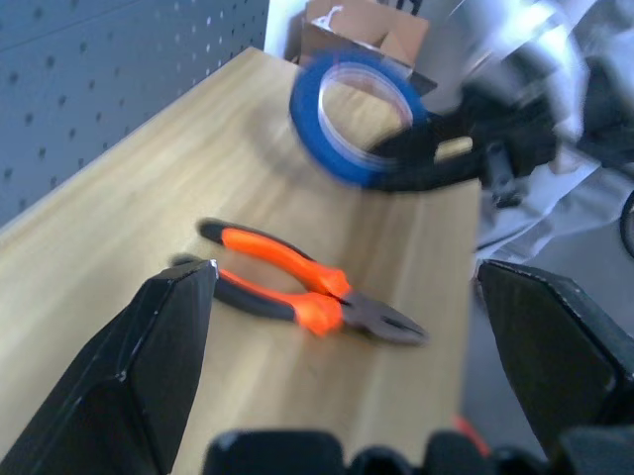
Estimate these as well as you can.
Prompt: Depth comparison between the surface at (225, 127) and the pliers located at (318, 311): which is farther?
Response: The surface at (225, 127)

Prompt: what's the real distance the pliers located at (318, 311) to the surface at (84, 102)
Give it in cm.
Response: About 20.3 centimeters

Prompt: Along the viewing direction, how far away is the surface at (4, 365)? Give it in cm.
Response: About 18.9 centimeters

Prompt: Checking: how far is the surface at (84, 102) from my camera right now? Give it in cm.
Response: About 25.3 centimeters

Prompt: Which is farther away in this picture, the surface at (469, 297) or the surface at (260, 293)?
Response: The surface at (469, 297)

